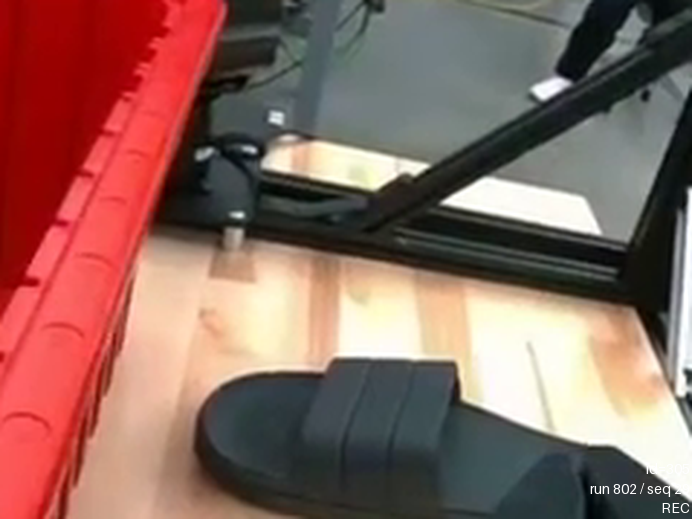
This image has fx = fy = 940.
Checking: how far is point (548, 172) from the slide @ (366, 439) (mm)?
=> 2710 millimeters
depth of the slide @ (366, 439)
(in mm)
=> 448 millimeters
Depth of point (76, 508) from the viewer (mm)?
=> 453 millimeters
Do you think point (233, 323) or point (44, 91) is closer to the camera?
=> Point (44, 91)
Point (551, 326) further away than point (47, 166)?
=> Yes
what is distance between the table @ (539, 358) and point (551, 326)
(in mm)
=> 49 millimeters
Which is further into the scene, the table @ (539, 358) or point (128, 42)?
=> The table @ (539, 358)
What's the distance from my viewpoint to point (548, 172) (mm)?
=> 3050 millimeters
